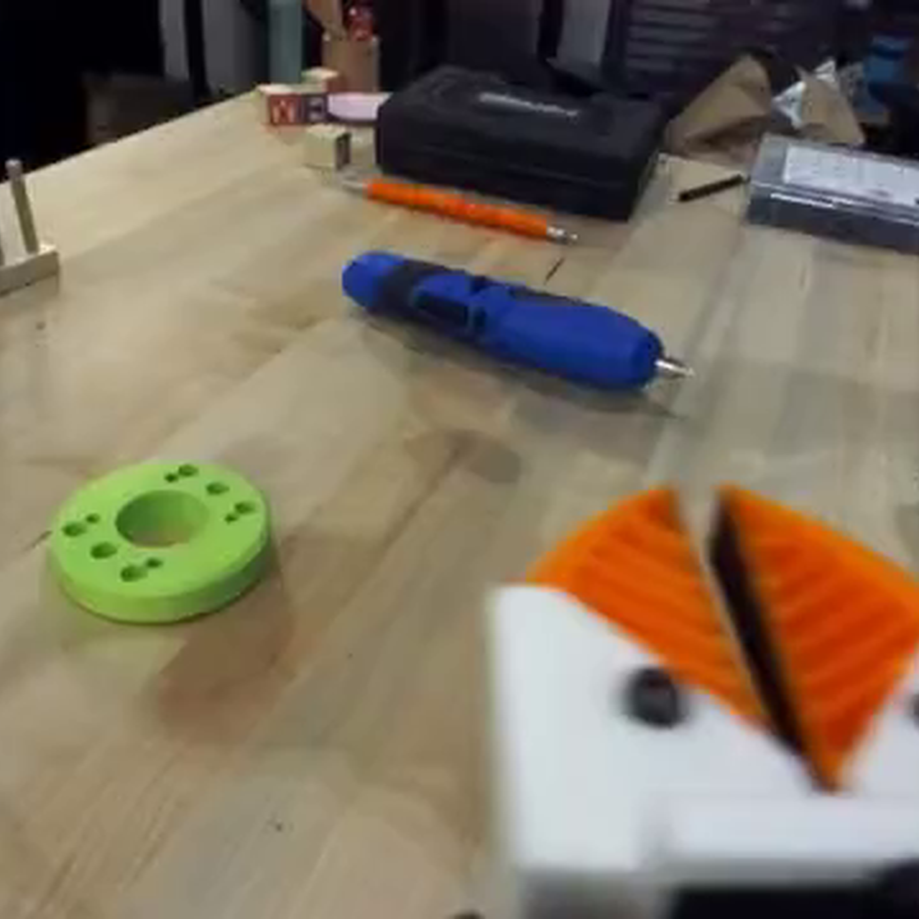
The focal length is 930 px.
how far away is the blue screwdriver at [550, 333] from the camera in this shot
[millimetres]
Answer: The camera is 535 millimetres from the blue screwdriver at [550, 333].
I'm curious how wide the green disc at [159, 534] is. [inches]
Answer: 3.4 inches or so.
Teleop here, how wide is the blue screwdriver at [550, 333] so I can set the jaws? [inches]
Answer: 1.7 inches
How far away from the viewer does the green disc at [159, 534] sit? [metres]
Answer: That's 0.406 metres.
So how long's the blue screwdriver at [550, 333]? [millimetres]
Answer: About 221 millimetres, I think.
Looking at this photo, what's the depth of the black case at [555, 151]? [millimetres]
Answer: 756 millimetres or so.
